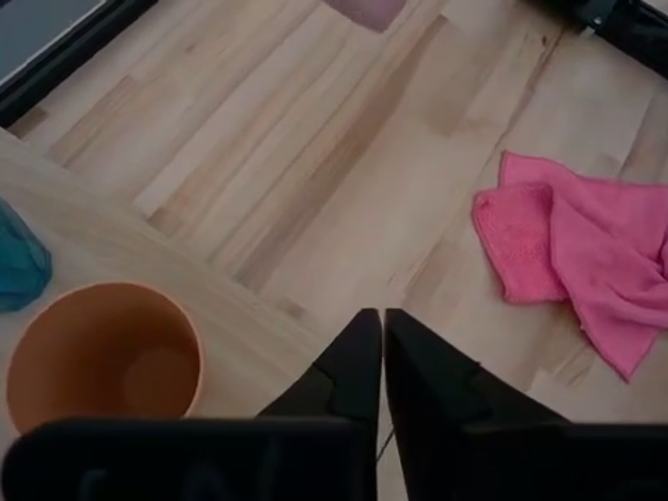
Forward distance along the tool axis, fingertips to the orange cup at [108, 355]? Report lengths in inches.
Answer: 6
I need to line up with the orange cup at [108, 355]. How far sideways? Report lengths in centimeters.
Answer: 16 to the left
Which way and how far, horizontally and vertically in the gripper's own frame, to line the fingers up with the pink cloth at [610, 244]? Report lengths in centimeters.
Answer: 26 to the right, 9 down
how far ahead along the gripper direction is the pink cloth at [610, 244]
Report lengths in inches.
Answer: 13
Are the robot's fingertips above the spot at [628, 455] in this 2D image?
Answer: yes
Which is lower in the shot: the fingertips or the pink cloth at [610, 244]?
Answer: the fingertips
